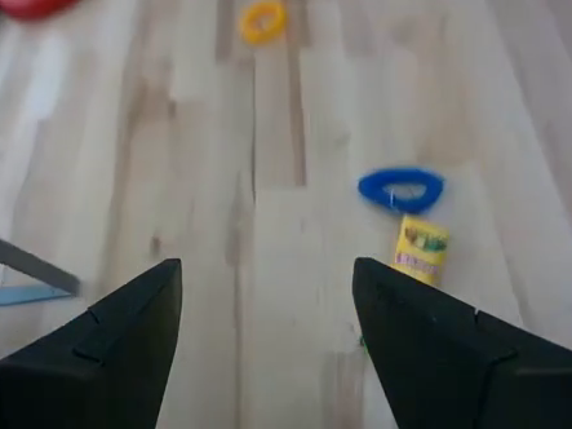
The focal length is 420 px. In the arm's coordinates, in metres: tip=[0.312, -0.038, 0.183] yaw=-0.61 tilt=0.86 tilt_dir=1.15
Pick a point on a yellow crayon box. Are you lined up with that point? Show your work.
Yellow crayon box: pixel (424, 237)
Spot straight below the gripper: (312, 364)
Gap right in the picture ≈ 0.082 m
Gap up in the picture ≈ 0.076 m
Picture right, in the arm's axes = (cos(yaw), sin(yaw)) = (cos(-0.61), sin(-0.61)) = (0.820, -0.573)
Picture up, in the arm's axes = (-sin(yaw), cos(yaw)) = (0.573, 0.820)
Move = gap right · picture right + gap up · picture up = 0.082 · (0.820, -0.573) + 0.076 · (0.573, 0.820) = (0.111, 0.015) m
Target = tip + move = (0.312, -0.038) + (0.111, 0.015) = (0.423, -0.023) m
Length of the move = √(0.111² + 0.015²) = 0.112 m
Lined up (within 0.02 m)? 0.112 ≥ 0.02, so no
